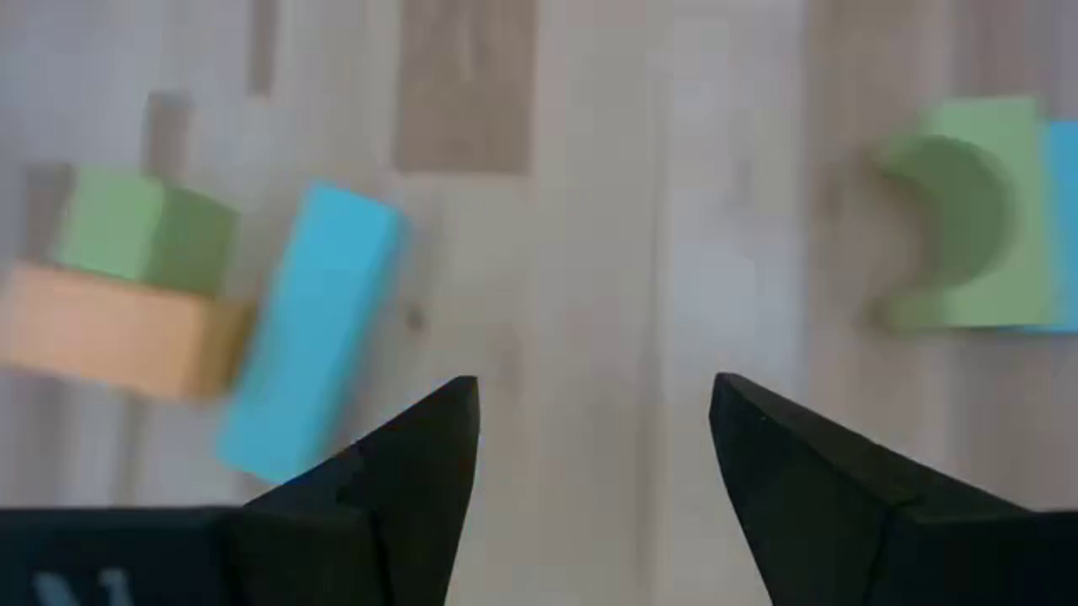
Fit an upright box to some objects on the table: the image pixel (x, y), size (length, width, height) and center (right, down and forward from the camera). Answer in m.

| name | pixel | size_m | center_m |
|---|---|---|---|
| green arch block | [979, 164] | [0.059, 0.030, 0.030] | [0.118, -0.023, 0.155] |

